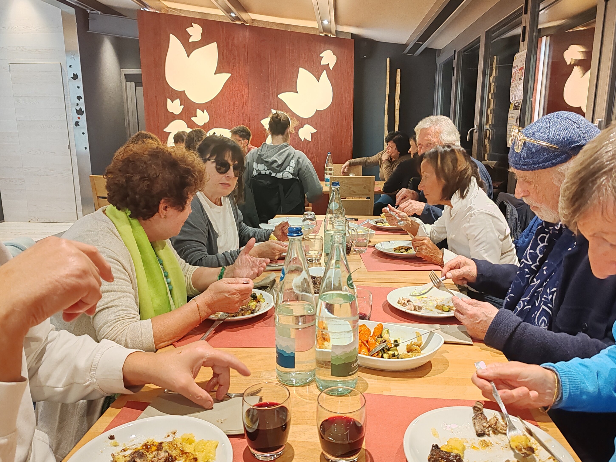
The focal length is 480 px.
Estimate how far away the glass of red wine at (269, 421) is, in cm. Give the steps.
Opposite edges: (266, 382), (266, 460)
True span ≈ 12.4 cm
Span in the image = 460 - 382 = 78 px
Depth = focal length · true span / span in the image = 480 · 12.4 / 78 = 76.3 cm
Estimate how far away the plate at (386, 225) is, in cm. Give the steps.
Opposite edges: (369, 220), (402, 230)
True span ≈ 18.4 cm
Span in the image = √((402 - 369)² + (230 - 220)²) = 34 px
Depth = focal length · true span / span in the image = 480 · 18.4 / 34 = 259.8 cm
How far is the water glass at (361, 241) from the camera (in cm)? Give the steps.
Opposite edges: (362, 226), (359, 253)
True span ≈ 11.5 cm
Span in the image = √((362 - 359)² + (253 - 226)²) = 27 px
Depth = focal length · true span / span in the image = 480 · 11.5 / 27 = 204.4 cm
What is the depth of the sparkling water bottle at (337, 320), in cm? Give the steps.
Opposite edges: (337, 231), (337, 386)
True span ≈ 30.5 cm
Span in the image = 386 - 231 = 155 px
Depth = focal length · true span / span in the image = 480 · 30.5 / 155 = 94.5 cm
